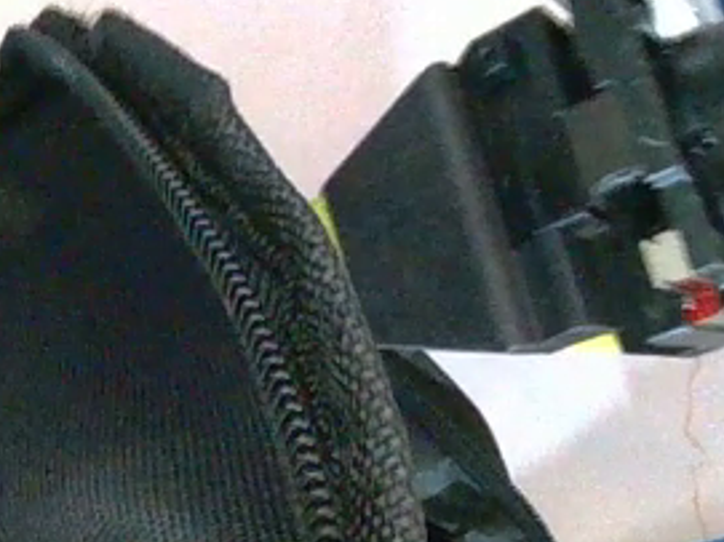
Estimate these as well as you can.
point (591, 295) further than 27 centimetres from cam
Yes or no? no
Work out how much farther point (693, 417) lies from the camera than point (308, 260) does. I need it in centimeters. 28.0
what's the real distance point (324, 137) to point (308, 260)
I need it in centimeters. 31.0
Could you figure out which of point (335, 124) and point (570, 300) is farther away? point (335, 124)
